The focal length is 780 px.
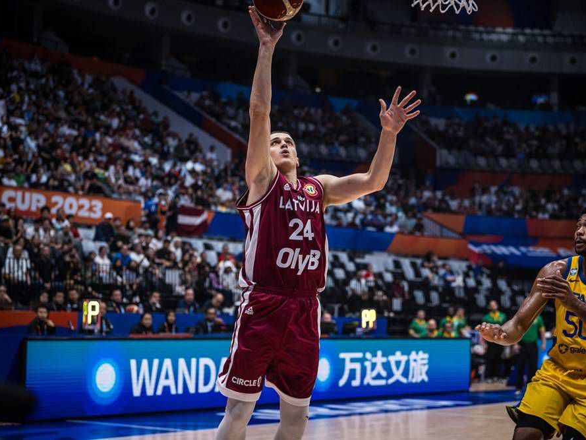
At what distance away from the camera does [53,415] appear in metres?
9.87

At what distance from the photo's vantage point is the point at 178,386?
11231 millimetres

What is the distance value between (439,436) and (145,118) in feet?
65.6

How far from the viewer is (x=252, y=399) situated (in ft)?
15.7

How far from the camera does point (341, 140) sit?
3312cm

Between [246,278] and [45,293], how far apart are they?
9.25 metres

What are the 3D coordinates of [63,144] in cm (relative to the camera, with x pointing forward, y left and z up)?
(2036, 597, 197)

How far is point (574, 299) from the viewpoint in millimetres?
4819

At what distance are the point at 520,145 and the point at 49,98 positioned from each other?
2185 centimetres

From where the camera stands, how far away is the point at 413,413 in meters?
11.8

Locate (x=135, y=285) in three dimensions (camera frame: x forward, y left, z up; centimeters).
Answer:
(1574, 317, -131)

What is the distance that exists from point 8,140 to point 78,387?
33.1ft

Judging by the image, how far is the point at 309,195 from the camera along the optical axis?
5175 mm

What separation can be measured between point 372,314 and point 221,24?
20.9m

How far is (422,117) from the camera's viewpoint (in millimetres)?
36482

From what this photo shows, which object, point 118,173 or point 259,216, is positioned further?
point 118,173

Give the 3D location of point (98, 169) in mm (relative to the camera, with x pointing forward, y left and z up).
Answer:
(20202, 5023, 1311)

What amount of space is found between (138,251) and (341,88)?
25187 mm

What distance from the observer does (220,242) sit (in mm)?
21506

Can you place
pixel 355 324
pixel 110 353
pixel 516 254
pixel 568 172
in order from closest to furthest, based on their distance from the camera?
pixel 110 353
pixel 355 324
pixel 516 254
pixel 568 172

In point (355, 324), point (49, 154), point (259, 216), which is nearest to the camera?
point (259, 216)

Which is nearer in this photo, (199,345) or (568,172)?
(199,345)

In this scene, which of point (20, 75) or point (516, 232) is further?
point (516, 232)
